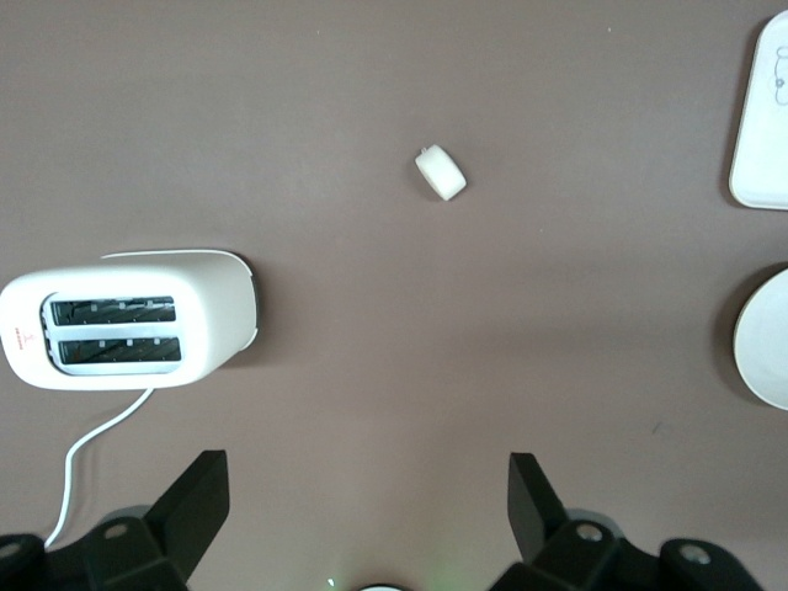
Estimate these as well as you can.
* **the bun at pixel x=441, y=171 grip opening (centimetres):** 3.8
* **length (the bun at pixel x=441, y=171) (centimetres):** 6.7
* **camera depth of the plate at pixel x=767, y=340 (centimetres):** 60.9
